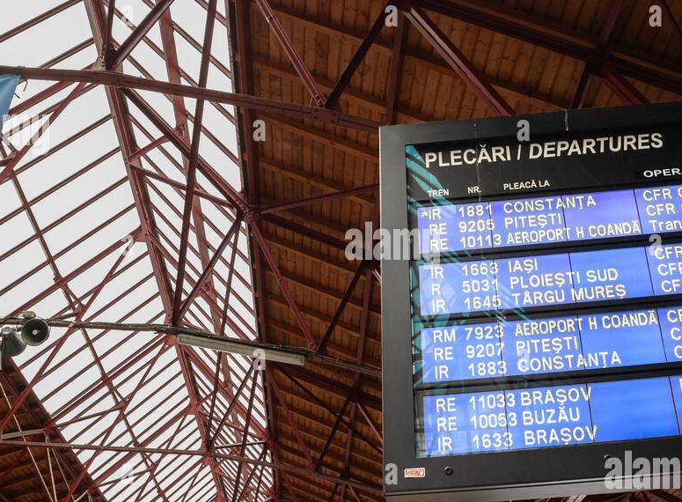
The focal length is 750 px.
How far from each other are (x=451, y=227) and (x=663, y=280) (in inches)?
58.6

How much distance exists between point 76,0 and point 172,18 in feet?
5.79

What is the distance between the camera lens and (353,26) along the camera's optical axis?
36.5 ft

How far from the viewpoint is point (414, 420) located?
14.6ft

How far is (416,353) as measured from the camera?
474 centimetres

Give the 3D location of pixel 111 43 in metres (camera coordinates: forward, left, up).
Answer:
(9.78, 2.88, 2.60)

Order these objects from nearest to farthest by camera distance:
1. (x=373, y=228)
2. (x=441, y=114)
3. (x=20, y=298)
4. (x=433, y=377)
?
(x=433, y=377)
(x=441, y=114)
(x=373, y=228)
(x=20, y=298)

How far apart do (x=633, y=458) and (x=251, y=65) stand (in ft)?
33.2

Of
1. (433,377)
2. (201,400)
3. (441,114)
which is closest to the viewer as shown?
(433,377)

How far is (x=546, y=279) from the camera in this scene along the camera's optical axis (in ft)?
16.5

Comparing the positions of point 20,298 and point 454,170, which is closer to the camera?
point 454,170

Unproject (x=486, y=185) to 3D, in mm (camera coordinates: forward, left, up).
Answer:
(5515, -1081, 485)

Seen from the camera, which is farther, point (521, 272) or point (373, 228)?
point (373, 228)

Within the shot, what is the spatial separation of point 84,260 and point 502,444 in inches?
640

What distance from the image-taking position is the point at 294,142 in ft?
45.5

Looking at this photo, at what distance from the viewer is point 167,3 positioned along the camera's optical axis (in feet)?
31.6

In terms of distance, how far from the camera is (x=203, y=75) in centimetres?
1027

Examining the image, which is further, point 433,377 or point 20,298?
point 20,298

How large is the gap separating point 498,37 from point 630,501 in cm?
1751

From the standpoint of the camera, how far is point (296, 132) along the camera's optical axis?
13597 mm

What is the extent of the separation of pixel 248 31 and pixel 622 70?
5.88 meters

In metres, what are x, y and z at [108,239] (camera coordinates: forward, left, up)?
(18.69, 5.63, 0.25)

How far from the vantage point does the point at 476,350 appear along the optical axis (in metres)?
4.73
